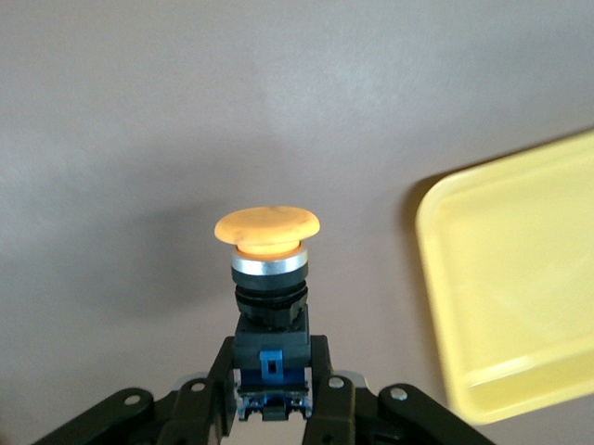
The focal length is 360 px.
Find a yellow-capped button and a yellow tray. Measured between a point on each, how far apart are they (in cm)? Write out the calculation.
Yellow-capped button: pixel (261, 231), depth ≈ 12.6 cm
Yellow tray: pixel (506, 224), depth ≈ 33.9 cm
Offset in the image plane ≈ 21.0 cm
Depth offset = 33.9 - 12.6 = 21.3 cm
Straight-line distance = √(offset in the image plane² + depth offset²) = √(21.0² + 21.3²) = 29.9 cm
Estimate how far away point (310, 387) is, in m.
0.130
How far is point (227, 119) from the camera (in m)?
0.294
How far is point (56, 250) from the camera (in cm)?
30.9
